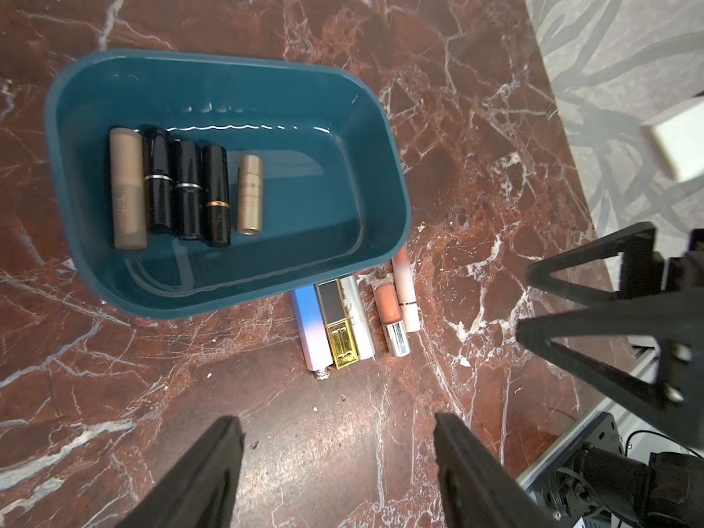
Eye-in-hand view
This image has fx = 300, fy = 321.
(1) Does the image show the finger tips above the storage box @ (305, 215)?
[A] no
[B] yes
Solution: A
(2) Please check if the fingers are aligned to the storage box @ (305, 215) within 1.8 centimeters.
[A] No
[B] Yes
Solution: A
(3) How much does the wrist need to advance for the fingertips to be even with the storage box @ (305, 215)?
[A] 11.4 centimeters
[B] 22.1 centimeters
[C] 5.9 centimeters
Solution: B
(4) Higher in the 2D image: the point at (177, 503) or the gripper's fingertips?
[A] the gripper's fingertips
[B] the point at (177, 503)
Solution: A
